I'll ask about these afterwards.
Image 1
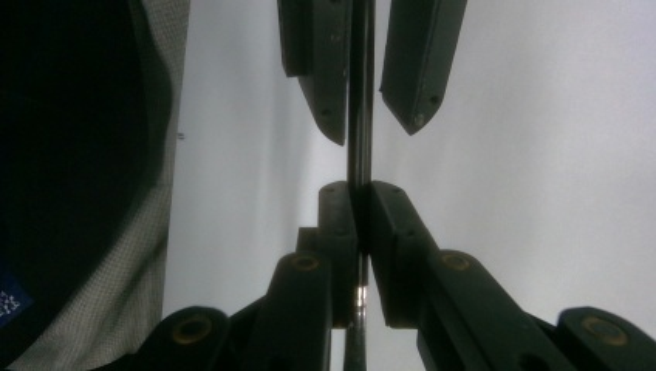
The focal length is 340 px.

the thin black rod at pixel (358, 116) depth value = 8.7 cm
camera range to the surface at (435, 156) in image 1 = 17.6 cm
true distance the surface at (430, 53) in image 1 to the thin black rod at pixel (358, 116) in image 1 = 2.3 cm
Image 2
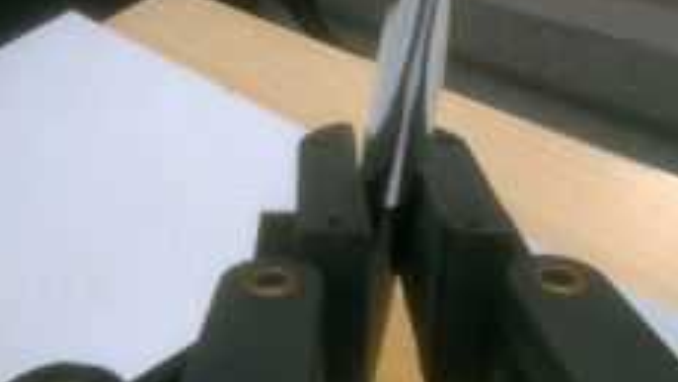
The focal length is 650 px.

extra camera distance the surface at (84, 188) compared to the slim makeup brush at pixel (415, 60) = 28.4 cm
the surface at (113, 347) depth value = 29.0 cm
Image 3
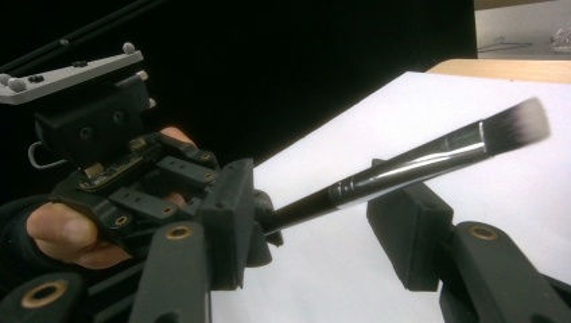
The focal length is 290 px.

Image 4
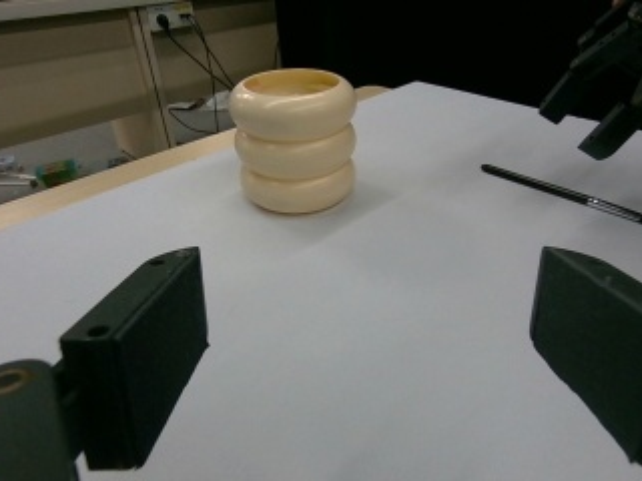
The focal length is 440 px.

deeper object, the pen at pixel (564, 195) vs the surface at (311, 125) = The pen at pixel (564, 195)
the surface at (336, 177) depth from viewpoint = 36.2 cm
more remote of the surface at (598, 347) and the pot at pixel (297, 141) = The pot at pixel (297, 141)
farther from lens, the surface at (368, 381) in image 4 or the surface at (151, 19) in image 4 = The surface at (151, 19) in image 4
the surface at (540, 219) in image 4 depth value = 35.4 cm
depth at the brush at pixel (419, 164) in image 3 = 6.8 cm
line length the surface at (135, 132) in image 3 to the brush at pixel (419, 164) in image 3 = 17.5 cm
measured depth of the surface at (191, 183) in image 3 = 17.2 cm
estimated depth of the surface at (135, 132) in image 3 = 18.7 cm
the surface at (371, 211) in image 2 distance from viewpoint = 9.0 cm
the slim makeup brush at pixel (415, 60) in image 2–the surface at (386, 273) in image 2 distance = 3.2 cm
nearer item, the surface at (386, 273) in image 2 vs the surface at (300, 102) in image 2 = The surface at (386, 273) in image 2
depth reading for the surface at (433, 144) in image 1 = 17.5 cm
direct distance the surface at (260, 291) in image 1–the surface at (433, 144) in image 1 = 11.6 cm
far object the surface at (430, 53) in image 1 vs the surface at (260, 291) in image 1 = The surface at (260, 291) in image 1
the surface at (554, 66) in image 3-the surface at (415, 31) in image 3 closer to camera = The surface at (554, 66) in image 3
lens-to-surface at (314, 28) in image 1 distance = 7.1 cm
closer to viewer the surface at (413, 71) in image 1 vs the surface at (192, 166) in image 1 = The surface at (413, 71) in image 1
